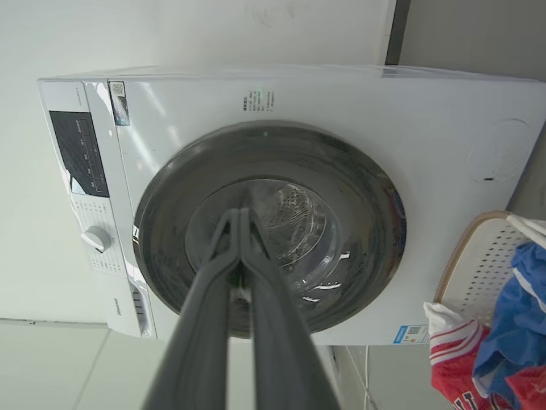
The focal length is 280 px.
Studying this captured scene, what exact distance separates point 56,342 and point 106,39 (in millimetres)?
1516

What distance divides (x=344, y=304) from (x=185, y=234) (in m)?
0.35

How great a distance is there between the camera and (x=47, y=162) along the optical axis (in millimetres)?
1006

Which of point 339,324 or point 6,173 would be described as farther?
point 6,173

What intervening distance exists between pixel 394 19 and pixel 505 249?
76.9cm

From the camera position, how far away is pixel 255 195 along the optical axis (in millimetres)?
539

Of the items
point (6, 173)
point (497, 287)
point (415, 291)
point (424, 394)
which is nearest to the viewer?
point (497, 287)

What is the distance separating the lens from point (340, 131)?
45.7 centimetres

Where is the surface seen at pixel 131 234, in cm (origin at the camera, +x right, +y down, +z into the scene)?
(-27.4, 5.8, 51.6)

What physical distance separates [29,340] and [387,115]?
1943mm

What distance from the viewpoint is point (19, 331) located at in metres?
1.38

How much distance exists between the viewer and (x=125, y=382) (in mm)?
1222

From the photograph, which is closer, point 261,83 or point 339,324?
point 261,83

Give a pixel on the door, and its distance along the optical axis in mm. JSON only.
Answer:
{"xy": [363, 188], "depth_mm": 462}

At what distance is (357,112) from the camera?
0.45m

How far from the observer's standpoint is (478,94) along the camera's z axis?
457 mm

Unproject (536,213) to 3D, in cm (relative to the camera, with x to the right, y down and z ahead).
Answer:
(46.2, 1.5, 54.2)

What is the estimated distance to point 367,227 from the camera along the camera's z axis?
504 millimetres
